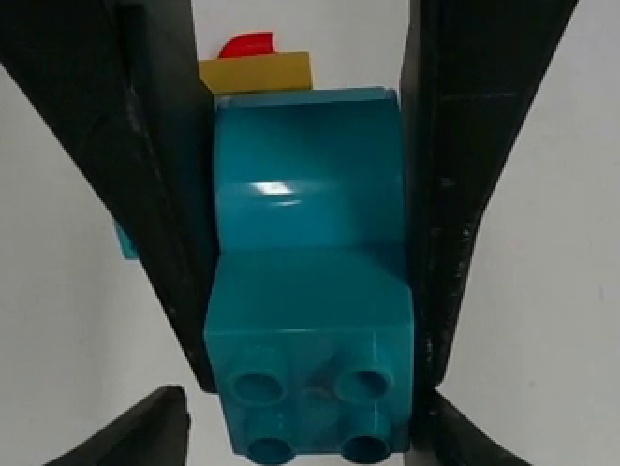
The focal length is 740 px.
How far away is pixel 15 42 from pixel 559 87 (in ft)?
1.556

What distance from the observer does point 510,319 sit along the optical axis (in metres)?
0.433

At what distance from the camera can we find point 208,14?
0.459 m

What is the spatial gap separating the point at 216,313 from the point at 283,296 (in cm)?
1.1

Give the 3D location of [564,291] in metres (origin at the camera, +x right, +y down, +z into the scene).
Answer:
(0.156, 0.036, 0.450)

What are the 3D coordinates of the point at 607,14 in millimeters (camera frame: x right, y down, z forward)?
(217, -159, 550)

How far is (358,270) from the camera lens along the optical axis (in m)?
0.122

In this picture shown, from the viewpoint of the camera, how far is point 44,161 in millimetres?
396

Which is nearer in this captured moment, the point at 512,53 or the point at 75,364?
the point at 512,53

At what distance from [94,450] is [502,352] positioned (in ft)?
1.149

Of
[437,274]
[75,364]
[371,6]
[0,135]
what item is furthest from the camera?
[371,6]

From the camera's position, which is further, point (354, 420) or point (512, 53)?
point (354, 420)

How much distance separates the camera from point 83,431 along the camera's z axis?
0.349 m

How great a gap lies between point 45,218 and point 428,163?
321 mm

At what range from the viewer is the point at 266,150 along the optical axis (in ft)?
0.419

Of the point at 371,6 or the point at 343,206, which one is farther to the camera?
the point at 371,6

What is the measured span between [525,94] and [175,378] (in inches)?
11.98

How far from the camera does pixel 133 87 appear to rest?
9.6cm

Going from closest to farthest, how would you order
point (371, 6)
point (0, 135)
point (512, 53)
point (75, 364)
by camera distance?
point (512, 53)
point (75, 364)
point (0, 135)
point (371, 6)

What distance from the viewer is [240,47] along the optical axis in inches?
17.13

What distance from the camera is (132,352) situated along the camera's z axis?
36.9 centimetres

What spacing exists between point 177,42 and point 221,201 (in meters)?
0.027

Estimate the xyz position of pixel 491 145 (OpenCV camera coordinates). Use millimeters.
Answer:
(24, -12, 100)
